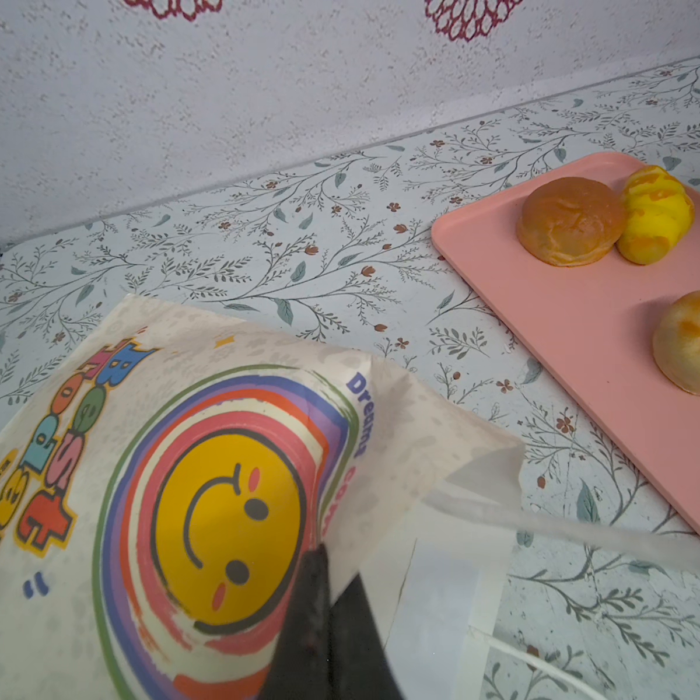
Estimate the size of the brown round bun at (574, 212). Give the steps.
Real size ≈ 8.2 cm
Edge pixels: (558, 265), (585, 179)
Apparent size = sqrt((585 - 558)^2 + (265 - 179)^2) = 90 px
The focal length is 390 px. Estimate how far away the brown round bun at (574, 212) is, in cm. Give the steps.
Distance from the camera = focal length * real size / apparent size = 390 * 8.2 / 90 = 35.5 cm
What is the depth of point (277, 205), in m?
0.510
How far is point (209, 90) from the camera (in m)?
0.502
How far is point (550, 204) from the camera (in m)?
0.379
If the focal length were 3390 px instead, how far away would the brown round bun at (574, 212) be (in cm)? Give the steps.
Distance from the camera = focal length * real size / apparent size = 3390 * 8.2 / 90 = 308.9 cm
